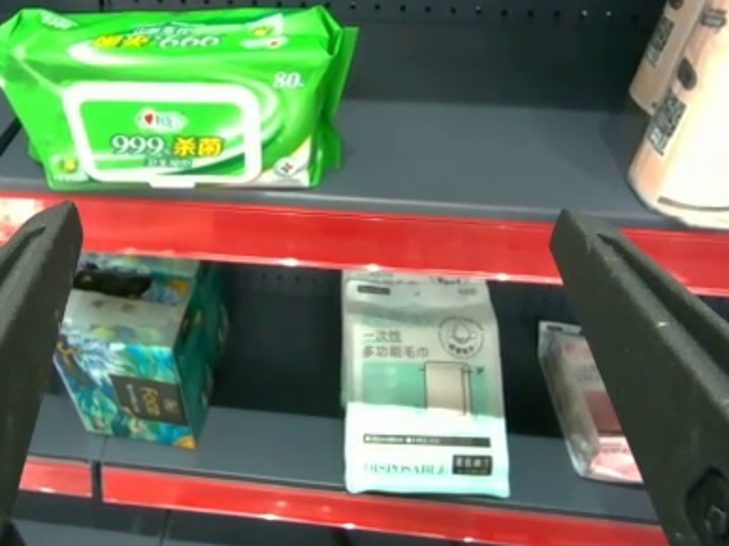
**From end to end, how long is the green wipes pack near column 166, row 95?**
The estimate for the length of the green wipes pack near column 166, row 95 is 19.5 centimetres.

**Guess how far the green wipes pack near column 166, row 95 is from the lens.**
The green wipes pack near column 166, row 95 sits 34.6 centimetres from the camera.

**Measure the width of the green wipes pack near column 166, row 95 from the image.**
The width across the green wipes pack near column 166, row 95 works out to 10.5 centimetres.

